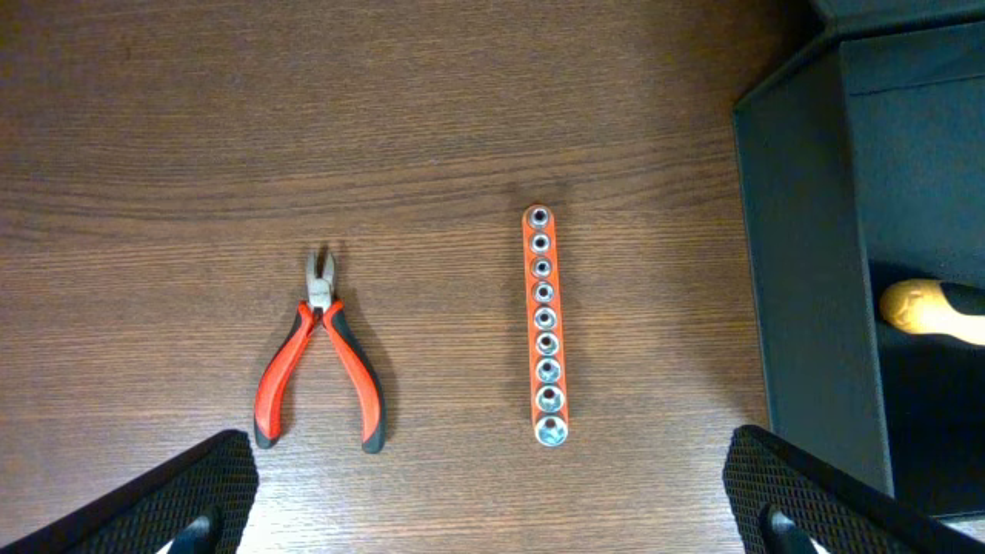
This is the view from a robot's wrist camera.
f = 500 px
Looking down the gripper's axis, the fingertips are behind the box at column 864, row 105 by 196 mm.
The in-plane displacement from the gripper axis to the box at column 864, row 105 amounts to 190 mm to the right and 40 mm up.
